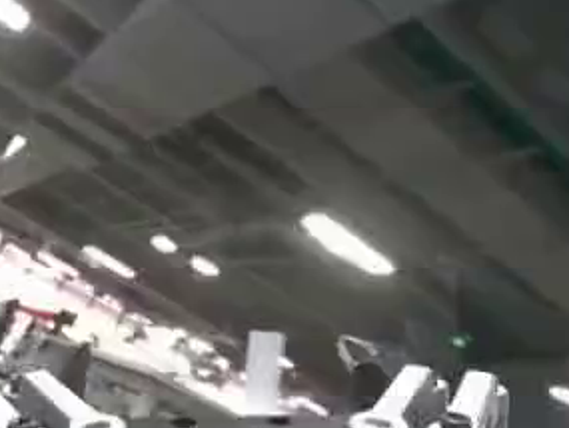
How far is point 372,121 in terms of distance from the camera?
580.1 centimetres

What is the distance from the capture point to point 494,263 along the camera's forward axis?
7.062m

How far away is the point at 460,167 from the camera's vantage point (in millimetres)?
5893

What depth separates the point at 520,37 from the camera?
452.8 centimetres

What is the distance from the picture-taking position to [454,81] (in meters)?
5.126

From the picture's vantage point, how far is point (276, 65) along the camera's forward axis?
490.2 cm

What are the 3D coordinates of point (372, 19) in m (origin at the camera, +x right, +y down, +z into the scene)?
(0.502, -1.148, 3.989)

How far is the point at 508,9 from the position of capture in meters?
4.350

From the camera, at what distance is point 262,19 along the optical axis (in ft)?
14.621

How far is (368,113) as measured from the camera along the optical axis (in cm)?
574.1
